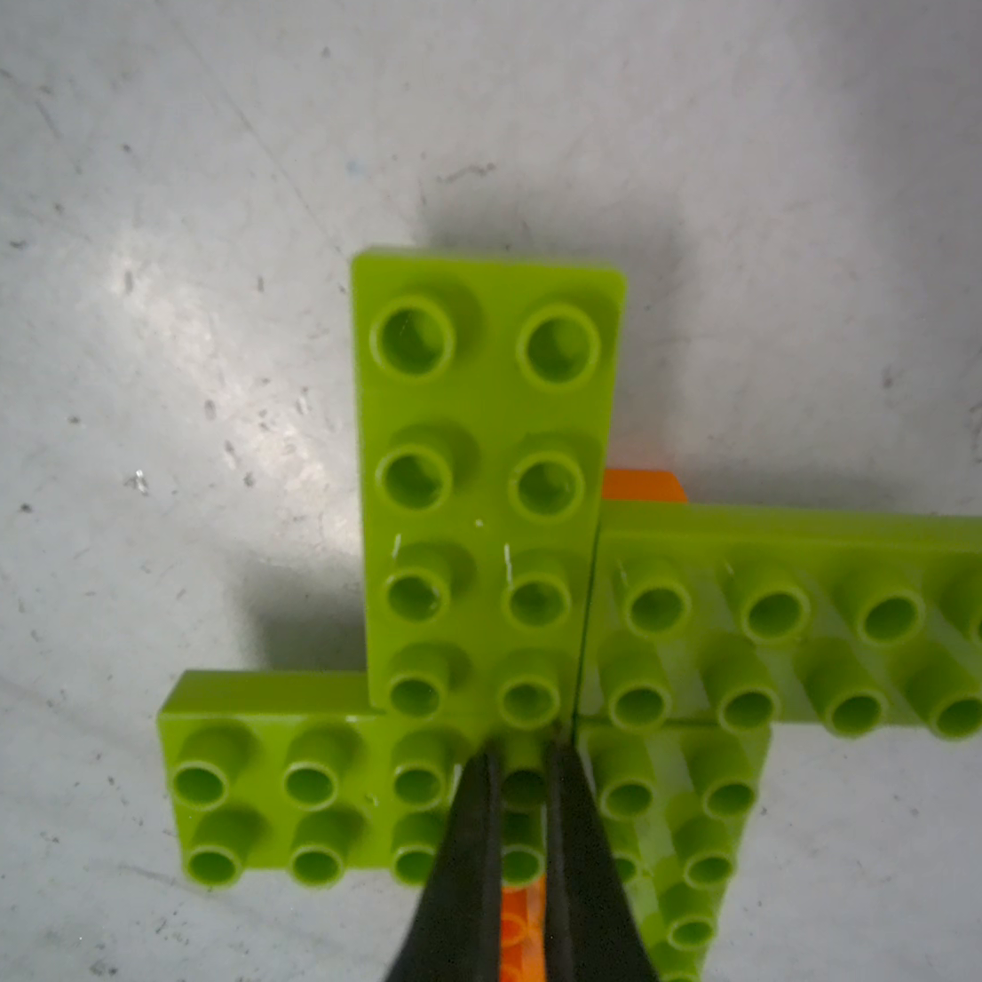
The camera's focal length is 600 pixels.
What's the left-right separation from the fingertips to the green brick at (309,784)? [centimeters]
That's 3.4 centimeters left.
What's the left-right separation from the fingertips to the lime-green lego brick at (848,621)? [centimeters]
That's 4.3 centimeters right.
